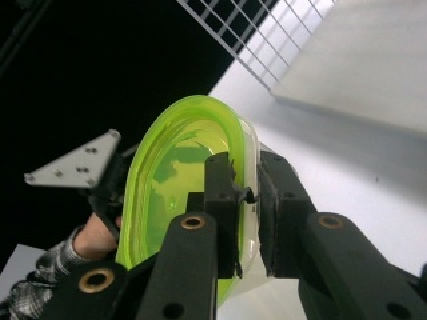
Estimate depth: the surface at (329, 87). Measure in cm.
29.9 cm
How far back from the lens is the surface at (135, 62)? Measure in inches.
42.2 in
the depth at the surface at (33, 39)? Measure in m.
0.931 m
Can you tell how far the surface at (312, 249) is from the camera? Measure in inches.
2.7 in
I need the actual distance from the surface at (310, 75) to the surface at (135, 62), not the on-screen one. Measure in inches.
34.7 in
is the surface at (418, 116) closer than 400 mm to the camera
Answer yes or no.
yes
